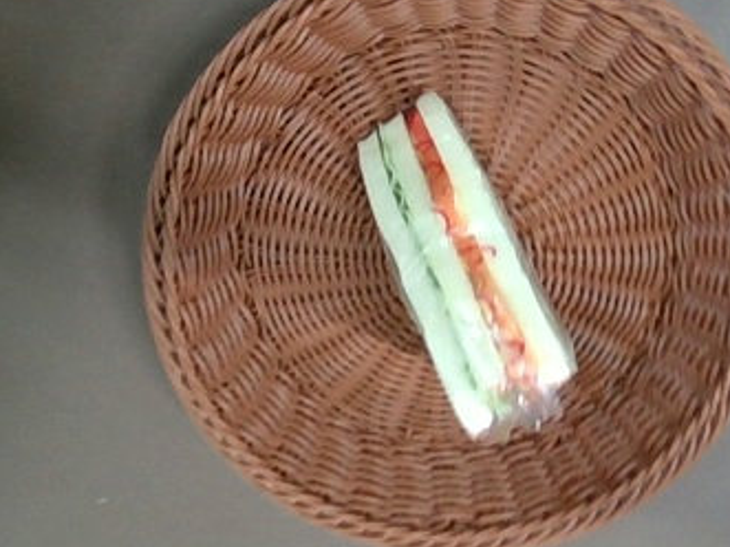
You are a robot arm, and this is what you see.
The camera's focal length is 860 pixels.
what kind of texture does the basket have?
It has a woven texture, with strands radiating out from the centre.

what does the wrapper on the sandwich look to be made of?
It looks like thin clear plastic film.

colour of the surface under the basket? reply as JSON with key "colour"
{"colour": "grey"}

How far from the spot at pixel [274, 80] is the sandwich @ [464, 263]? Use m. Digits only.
0.122

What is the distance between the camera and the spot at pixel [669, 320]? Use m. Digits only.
0.431

